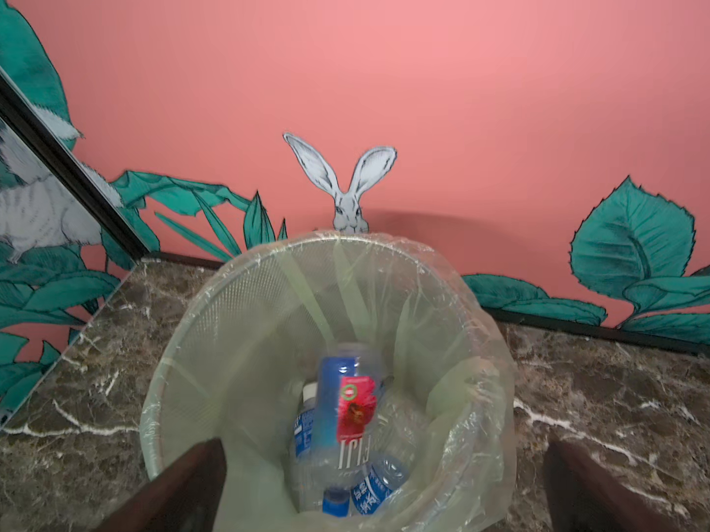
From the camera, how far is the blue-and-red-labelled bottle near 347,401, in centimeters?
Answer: 41.9 cm
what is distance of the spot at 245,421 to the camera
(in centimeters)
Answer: 39.2 cm
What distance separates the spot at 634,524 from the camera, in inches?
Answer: 2.2 in
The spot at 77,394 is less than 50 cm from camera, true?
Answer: no
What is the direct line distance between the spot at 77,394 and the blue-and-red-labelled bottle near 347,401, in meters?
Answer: 0.499 m
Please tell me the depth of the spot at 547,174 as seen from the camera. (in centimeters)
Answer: 41.0 cm
